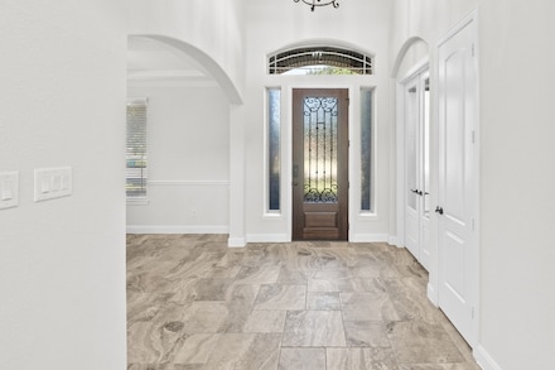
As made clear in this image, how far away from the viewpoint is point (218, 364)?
9.15 feet

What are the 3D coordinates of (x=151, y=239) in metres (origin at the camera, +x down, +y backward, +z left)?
(0.85, -6.68, 1.98)

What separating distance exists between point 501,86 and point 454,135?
0.86 metres

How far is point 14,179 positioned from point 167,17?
5.46ft

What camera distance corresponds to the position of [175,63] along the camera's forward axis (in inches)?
224

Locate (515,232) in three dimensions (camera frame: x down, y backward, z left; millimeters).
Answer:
(265, -2101, -1315)

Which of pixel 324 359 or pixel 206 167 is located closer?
pixel 324 359

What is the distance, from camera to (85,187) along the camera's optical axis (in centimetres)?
193

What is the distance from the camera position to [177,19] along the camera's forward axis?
2906 mm

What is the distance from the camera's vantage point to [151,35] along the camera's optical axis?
100 inches

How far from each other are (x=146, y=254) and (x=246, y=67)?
2994mm

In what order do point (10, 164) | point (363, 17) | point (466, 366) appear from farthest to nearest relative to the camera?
1. point (363, 17)
2. point (466, 366)
3. point (10, 164)

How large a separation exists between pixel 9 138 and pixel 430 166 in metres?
3.24

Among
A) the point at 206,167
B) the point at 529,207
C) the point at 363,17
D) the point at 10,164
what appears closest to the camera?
the point at 10,164

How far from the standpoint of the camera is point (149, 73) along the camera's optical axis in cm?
645

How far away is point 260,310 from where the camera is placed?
3.66 m

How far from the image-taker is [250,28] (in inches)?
230

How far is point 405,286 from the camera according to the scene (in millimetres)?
4123

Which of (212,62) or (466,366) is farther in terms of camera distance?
(212,62)

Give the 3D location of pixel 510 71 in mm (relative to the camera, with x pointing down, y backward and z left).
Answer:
(-641, -2088, -1316)

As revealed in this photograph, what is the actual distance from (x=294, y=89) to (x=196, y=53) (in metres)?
2.57

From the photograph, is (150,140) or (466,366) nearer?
(466,366)

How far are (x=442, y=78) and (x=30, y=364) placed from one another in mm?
3255
